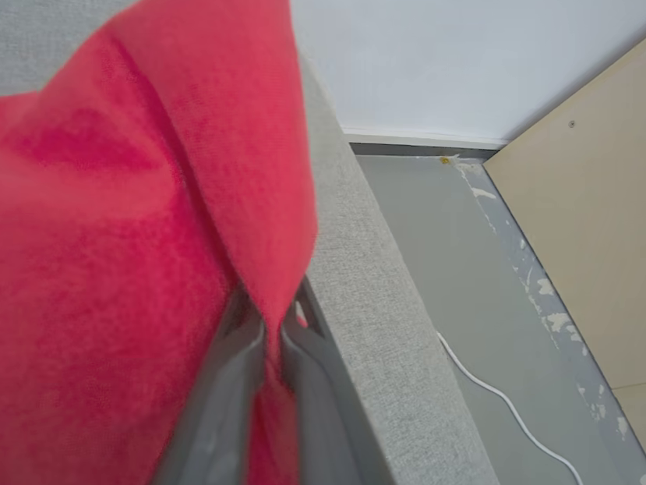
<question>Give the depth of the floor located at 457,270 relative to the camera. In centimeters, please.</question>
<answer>It's roughly 72.0 cm from the lens.</answer>
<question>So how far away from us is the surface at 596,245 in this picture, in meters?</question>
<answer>Approximately 0.745 m.</answer>
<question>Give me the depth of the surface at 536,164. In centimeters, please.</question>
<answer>The surface at 536,164 sits about 85.3 cm away.</answer>
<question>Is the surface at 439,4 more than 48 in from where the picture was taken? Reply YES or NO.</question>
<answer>NO.</answer>
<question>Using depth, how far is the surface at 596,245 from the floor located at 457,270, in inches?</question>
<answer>The distance is about 10.4 in.</answer>
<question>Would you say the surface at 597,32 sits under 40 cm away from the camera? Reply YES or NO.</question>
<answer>NO.</answer>
